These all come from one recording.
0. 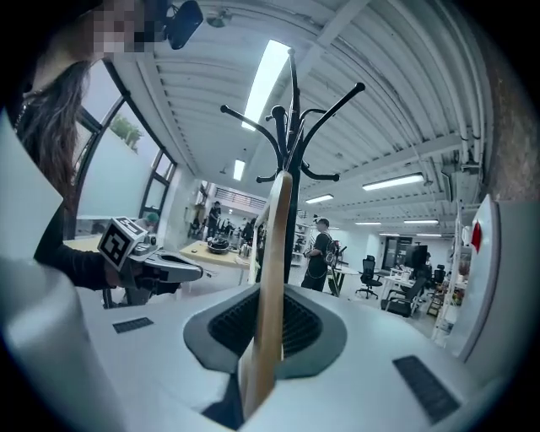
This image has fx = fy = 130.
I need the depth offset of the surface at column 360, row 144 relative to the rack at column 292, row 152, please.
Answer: ~1.41 metres
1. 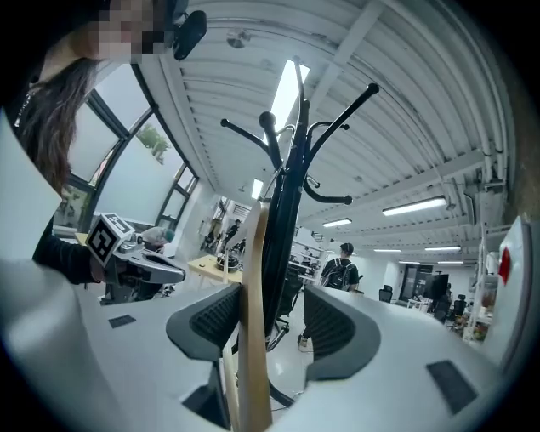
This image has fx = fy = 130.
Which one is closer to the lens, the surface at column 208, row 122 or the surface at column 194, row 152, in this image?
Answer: the surface at column 208, row 122
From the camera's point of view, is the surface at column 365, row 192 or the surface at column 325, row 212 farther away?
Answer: the surface at column 325, row 212
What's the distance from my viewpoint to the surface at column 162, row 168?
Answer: ~2.19 metres
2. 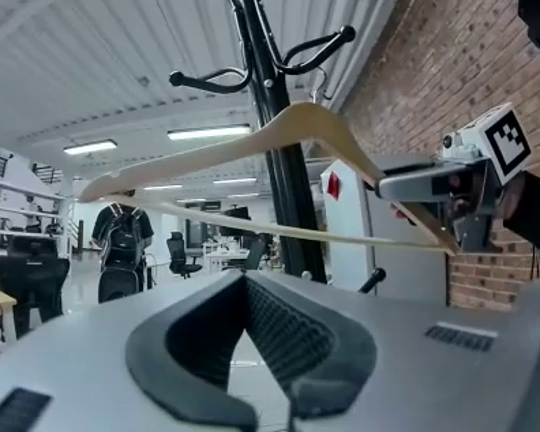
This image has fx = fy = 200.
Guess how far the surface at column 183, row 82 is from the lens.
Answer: ~0.25 metres
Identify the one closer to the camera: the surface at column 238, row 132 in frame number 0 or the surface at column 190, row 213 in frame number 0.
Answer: the surface at column 238, row 132 in frame number 0
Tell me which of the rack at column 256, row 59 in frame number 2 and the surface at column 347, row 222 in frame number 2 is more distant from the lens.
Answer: the surface at column 347, row 222 in frame number 2
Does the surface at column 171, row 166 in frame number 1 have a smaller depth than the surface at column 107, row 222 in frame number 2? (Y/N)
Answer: N
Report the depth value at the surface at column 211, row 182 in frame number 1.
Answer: ~4.13 metres
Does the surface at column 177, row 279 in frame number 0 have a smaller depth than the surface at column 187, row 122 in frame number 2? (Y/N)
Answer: Y
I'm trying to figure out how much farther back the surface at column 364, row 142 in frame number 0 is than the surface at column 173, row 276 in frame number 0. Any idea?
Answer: ~1.41 metres
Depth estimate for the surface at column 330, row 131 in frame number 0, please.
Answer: ~1.65 metres
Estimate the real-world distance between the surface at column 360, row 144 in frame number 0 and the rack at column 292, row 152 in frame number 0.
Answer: ~2.29 metres
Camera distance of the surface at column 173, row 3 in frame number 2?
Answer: ~0.98 metres
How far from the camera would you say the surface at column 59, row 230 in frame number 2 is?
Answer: ~3.09 metres
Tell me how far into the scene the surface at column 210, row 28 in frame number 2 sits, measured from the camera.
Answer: ~1.31 metres
